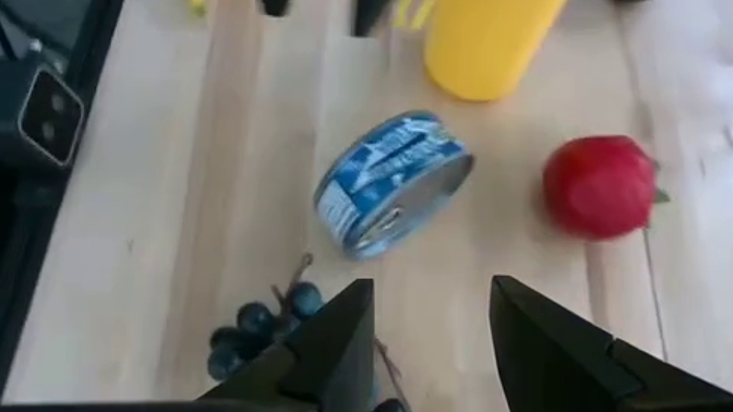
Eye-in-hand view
Input: How far off is the spot at pixel (595, 367) from whoever took this picture?
(a) 45 mm
(b) 63 mm
Output: (b) 63 mm
Input: From this vantage point, how far off is the spot at pixel (379, 400)?
(a) 261 mm
(b) 119 mm
(c) 387 mm
(d) 176 mm
Output: (a) 261 mm
Input: The spot at pixel (51, 68) and the spot at pixel (607, 105): which of them is farther from the lens?
(a) the spot at pixel (607, 105)
(b) the spot at pixel (51, 68)
Output: (a) the spot at pixel (607, 105)
Input: Need to know if the spot at pixel (246, 337) is further from the camera than the spot at pixel (42, 243).
(a) No
(b) Yes
Output: (a) No
Input: Along the viewing direction, how far away is the spot at pixel (141, 116)?
(a) 649 mm
(b) 317 mm
(c) 155 mm
(d) 76 mm
Output: (b) 317 mm
Input: Can you measure the spot at pixel (379, 400) to the spot at pixel (42, 243)?
(a) 207 mm
(b) 445 mm
Output: (a) 207 mm
